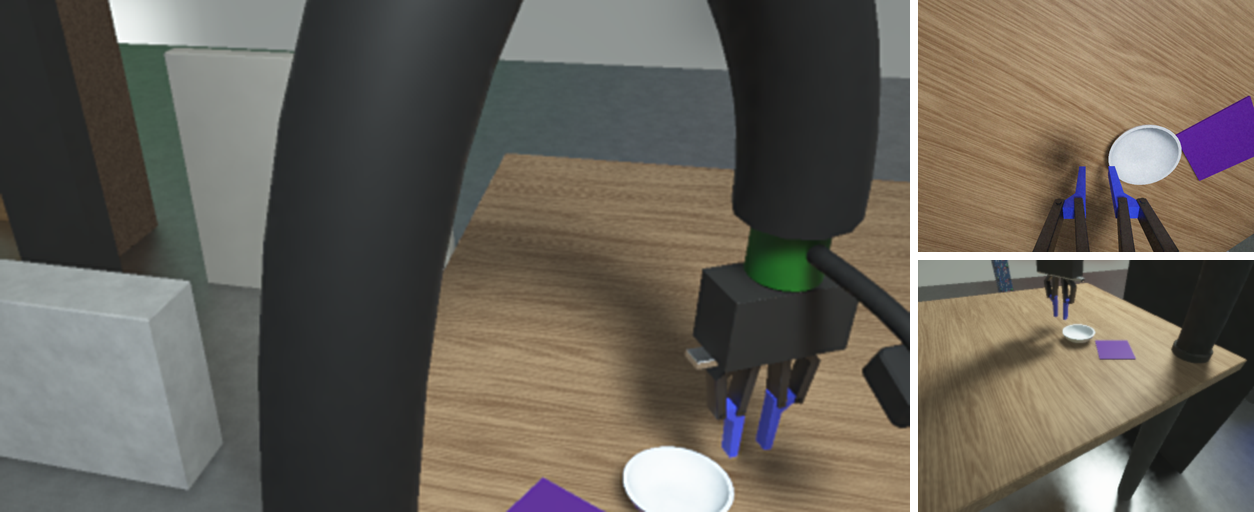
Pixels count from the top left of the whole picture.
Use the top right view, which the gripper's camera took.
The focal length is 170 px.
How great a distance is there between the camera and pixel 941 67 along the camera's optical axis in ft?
0.561

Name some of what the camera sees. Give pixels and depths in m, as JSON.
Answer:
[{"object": "tile", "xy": [1220, 139], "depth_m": 0.202}, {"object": "bowl", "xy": [1145, 154], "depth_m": 0.210}]

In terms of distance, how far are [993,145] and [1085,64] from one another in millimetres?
150

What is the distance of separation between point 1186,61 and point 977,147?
255 mm

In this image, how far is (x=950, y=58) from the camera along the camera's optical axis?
0.167 m

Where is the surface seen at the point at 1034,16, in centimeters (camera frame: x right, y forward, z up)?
(-4.6, 15.2, 9.8)

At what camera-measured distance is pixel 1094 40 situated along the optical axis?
16.0cm

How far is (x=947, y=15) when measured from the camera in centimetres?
15.2

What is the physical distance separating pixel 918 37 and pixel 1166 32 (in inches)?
9.16

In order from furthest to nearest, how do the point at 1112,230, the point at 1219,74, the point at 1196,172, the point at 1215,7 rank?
1. the point at 1112,230
2. the point at 1196,172
3. the point at 1219,74
4. the point at 1215,7

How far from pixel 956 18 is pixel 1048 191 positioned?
0.221 m

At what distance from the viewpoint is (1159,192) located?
24.2 centimetres

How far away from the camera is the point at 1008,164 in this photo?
22.3 centimetres

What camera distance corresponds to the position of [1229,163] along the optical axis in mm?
217

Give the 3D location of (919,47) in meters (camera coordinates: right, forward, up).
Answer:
(-0.161, 0.163, 0.075)

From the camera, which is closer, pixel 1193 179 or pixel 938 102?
pixel 938 102

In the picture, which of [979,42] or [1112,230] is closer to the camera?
[979,42]

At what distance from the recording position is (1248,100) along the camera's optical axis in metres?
0.181
